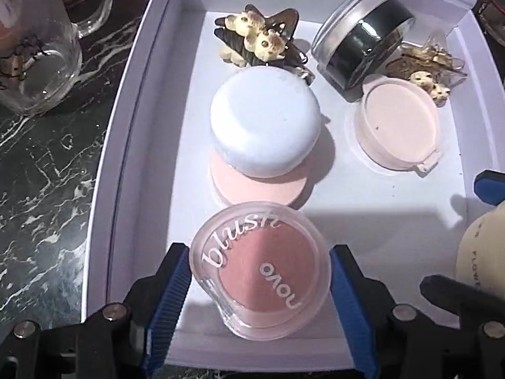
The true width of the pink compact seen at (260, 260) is 5 cm.
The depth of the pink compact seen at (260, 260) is 12 cm.
